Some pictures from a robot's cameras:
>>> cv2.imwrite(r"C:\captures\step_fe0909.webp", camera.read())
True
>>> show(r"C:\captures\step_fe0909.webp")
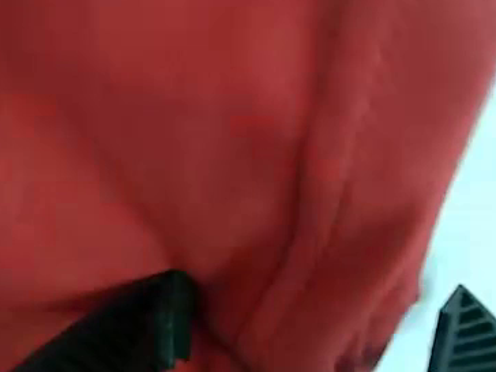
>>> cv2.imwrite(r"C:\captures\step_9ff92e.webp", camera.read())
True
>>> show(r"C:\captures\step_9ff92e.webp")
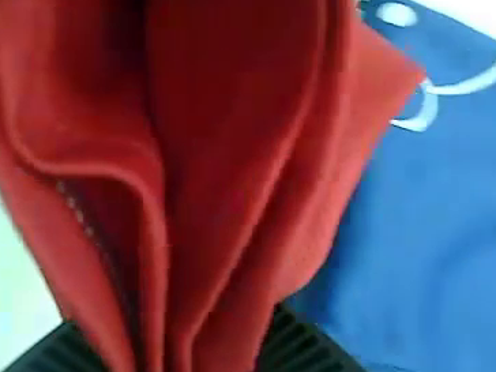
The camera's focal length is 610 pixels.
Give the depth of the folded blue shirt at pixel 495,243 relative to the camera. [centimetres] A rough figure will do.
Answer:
The distance between the lens and the folded blue shirt at pixel 495,243 is 23 centimeters.
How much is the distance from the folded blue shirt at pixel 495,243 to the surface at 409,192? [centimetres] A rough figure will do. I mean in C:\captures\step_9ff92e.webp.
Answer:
distance from the folded blue shirt at pixel 495,243 to the surface at 409,192 is roughly 4 centimeters
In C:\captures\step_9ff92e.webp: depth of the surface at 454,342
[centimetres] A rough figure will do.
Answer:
Looking through the camera, the surface at 454,342 is about 22 centimeters away.
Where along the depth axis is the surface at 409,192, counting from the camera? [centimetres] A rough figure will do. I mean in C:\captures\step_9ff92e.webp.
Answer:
In camera coordinates, the surface at 409,192 has a depth of 22 centimeters.
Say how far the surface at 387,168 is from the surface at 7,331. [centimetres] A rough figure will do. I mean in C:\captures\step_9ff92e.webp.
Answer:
The direct distance between the surface at 387,168 and the surface at 7,331 works out to 18 centimeters.
